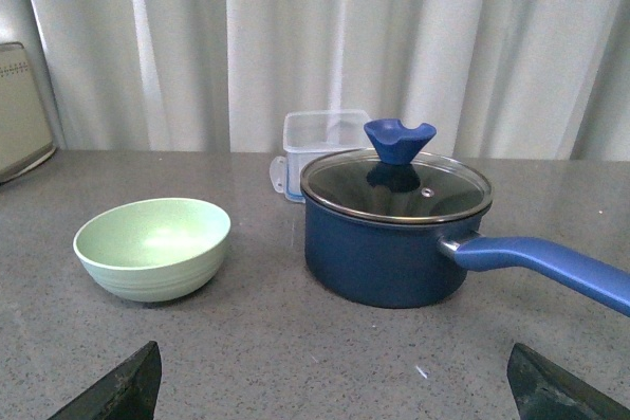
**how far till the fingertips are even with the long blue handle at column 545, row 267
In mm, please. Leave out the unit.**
148

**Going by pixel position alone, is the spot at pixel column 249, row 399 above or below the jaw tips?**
Below.

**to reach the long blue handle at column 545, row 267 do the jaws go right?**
Yes.

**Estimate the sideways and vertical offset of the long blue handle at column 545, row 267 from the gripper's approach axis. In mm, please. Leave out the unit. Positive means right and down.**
150, 65

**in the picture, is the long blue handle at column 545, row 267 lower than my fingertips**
No.

